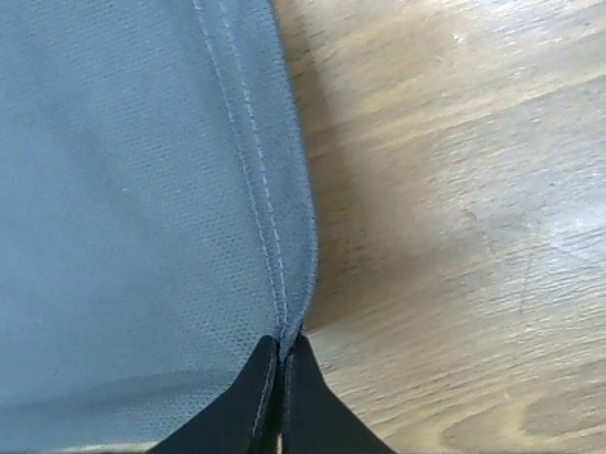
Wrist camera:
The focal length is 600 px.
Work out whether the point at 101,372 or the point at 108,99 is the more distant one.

point at 101,372

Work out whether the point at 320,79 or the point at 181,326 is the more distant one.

point at 181,326

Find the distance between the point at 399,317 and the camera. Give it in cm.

16.6

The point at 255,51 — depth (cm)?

15.1

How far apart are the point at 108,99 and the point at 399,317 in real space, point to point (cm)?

9.8

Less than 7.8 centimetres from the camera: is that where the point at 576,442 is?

No

